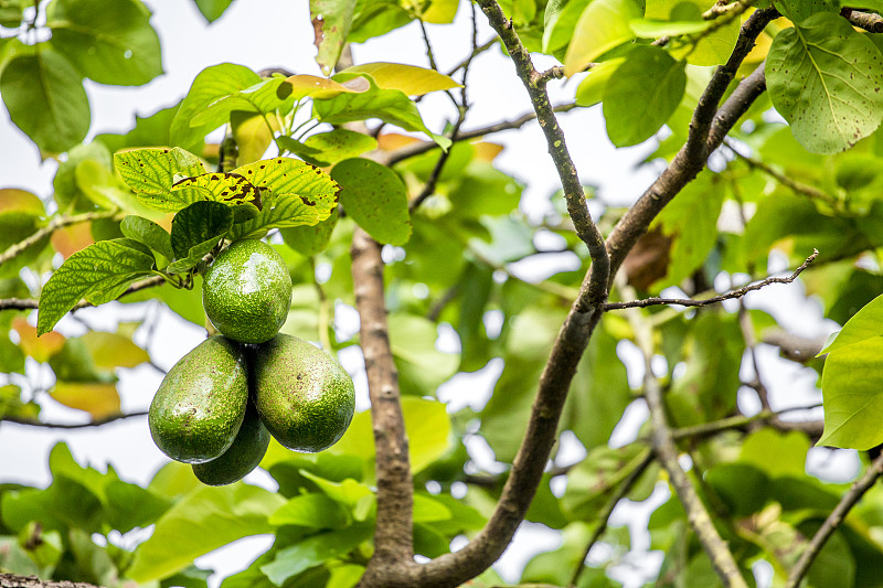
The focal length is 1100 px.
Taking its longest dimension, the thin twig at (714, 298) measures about 166 mm.
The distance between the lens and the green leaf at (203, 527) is 1190 mm.
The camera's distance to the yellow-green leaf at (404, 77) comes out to 971 mm.
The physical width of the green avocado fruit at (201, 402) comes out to 66 mm.
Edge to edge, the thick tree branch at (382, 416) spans 32 mm.
